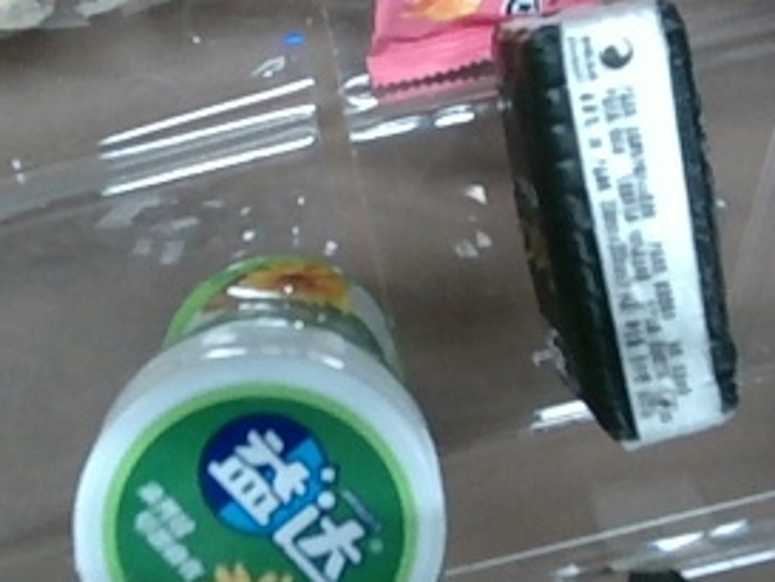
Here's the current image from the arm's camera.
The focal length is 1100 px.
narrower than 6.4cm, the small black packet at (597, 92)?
Yes
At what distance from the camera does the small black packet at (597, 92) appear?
17.9cm
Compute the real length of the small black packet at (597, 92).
7.5cm
